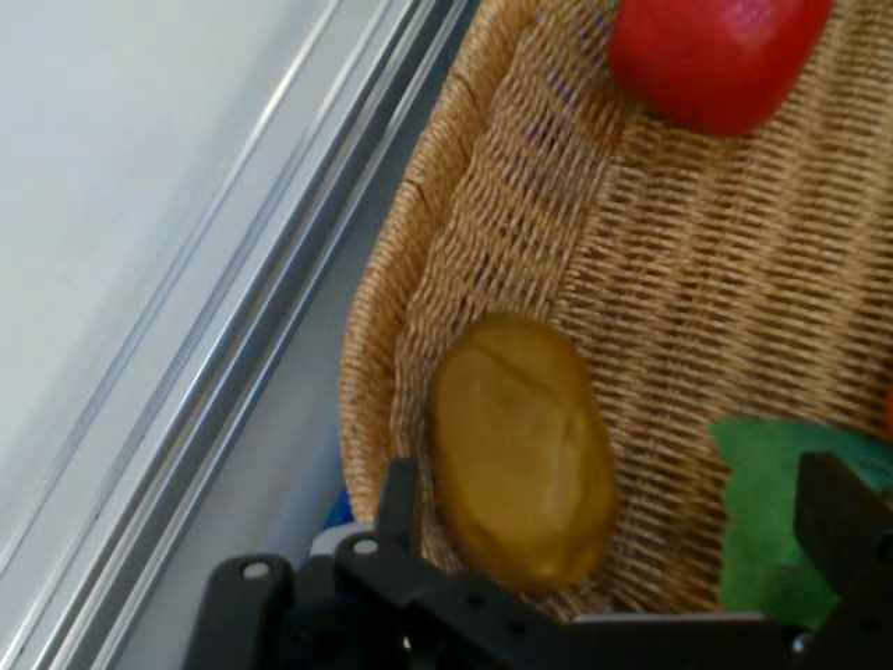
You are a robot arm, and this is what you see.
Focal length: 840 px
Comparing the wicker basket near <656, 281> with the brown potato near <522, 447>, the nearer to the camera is the brown potato.
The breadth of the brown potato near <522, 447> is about 2.2 inches.
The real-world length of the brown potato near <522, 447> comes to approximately 3.4 inches.
